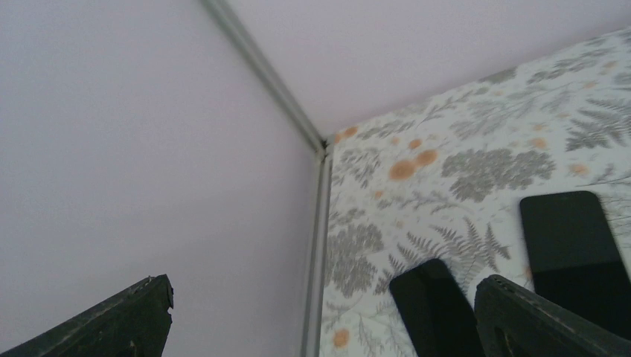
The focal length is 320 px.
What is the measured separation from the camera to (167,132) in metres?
0.342

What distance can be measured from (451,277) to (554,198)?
142 mm

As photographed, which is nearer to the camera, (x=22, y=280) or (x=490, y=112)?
(x=22, y=280)

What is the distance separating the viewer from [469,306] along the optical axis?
32.5 centimetres

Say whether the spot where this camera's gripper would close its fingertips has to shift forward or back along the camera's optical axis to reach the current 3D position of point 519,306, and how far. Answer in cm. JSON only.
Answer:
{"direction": "back", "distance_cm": 2.2}

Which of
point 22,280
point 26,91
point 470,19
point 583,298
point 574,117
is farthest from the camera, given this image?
point 470,19

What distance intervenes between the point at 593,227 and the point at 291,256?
36.0cm

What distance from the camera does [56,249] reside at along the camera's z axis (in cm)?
22.8

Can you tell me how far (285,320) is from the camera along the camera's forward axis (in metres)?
0.430

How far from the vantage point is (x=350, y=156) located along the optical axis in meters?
0.571

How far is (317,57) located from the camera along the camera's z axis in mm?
535

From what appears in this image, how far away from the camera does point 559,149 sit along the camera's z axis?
15.21 inches

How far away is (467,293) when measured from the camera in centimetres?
33.7

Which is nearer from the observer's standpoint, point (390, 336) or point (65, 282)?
point (65, 282)

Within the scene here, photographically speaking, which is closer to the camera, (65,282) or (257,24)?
(65,282)

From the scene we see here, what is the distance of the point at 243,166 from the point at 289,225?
0.120 meters

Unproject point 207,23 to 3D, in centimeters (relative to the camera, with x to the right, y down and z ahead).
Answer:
(-15.4, -21.9, 45.4)

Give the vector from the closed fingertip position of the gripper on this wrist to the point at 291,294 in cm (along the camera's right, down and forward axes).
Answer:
(-3.8, 13.1, 36.1)

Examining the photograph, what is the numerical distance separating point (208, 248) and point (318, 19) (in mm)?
366

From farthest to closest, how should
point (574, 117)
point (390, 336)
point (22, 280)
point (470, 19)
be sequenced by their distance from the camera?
point (470, 19)
point (574, 117)
point (390, 336)
point (22, 280)

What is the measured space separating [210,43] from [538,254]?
0.474 m

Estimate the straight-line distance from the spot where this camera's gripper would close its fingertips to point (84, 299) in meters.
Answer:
0.230

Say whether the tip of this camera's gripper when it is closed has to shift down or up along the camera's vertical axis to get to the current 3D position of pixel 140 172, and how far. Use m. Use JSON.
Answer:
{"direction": "up", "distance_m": 0.039}

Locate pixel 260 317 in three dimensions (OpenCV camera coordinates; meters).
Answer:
(-0.069, 0.172, 0.393)

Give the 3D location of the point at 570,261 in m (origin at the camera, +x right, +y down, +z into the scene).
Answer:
(0.243, 0.080, 0.305)

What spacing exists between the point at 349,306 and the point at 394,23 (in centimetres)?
40.7

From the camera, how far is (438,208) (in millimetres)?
418
